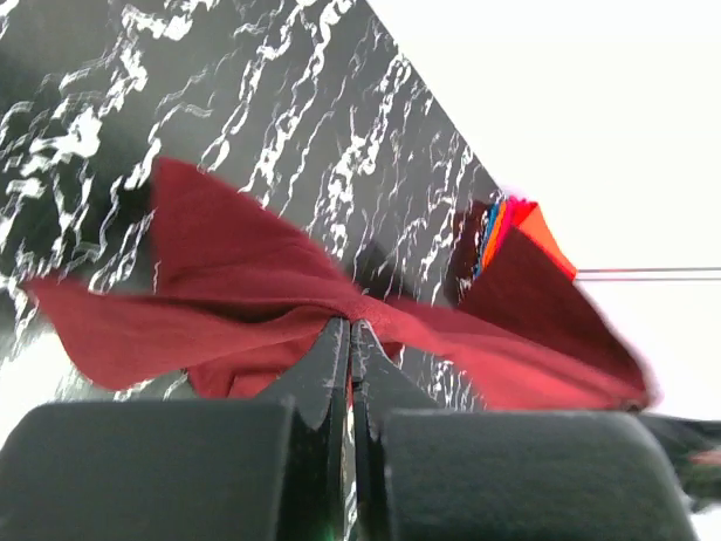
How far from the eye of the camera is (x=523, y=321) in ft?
0.81

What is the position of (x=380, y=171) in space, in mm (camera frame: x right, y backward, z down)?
(29, -656, -142)

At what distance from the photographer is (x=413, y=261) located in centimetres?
70.5

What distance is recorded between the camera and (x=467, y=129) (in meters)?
0.80

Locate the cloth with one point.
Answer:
[238, 268]

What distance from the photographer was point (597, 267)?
102.8cm

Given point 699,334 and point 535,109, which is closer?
point 535,109

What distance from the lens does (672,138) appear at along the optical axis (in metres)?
0.67

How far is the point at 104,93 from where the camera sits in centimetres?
39.4

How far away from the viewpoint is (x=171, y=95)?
0.44m

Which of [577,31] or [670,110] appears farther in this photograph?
[670,110]

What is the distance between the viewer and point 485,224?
2.831 ft

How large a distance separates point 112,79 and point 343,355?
40.8cm

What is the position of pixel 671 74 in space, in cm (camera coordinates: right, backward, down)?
(40.0, -58.4, -25.2)

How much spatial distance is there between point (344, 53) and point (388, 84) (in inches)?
3.53

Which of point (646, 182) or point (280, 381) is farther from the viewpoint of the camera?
point (646, 182)

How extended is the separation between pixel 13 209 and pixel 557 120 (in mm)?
707

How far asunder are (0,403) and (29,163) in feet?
0.61
